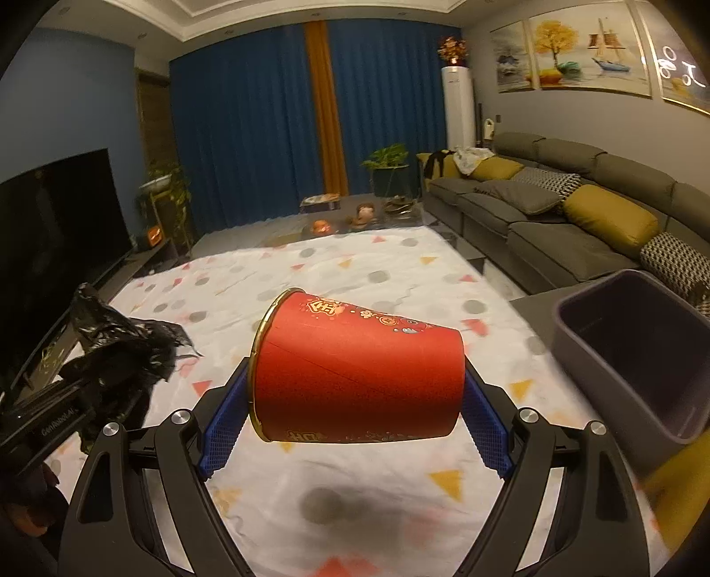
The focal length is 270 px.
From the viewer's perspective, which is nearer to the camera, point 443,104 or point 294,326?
point 294,326

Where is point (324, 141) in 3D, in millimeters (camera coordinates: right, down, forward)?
(-326, -1641, 2705)

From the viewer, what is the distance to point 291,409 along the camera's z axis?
0.09 metres

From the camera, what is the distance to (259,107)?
2398 mm

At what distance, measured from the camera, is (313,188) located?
9.716ft

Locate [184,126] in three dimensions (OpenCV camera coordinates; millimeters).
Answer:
(-1963, -1899, 2308)

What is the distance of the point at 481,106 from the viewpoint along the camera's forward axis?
96.60 inches

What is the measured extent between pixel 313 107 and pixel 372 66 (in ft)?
2.75

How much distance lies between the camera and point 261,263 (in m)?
0.51

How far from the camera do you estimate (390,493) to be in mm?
155

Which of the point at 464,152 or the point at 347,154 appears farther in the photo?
the point at 347,154

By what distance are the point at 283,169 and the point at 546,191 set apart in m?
2.59

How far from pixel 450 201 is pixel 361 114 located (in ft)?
5.05

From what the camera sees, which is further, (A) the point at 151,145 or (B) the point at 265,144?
(B) the point at 265,144

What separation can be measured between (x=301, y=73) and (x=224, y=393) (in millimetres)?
3294

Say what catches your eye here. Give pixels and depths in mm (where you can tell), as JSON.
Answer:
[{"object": "television", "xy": [53, 231]}, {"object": "red paper cup", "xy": [355, 377], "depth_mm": 94}, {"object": "dark grey bin", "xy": [635, 351]}]

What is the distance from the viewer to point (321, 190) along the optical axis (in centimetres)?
298.8

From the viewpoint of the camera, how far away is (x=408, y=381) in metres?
0.10
